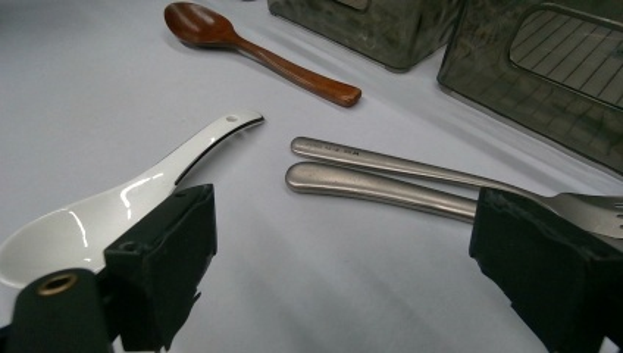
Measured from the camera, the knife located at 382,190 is 152 millimetres away.
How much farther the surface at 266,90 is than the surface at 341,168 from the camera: 49 millimetres.
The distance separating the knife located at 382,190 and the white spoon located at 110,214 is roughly 124 millimetres.
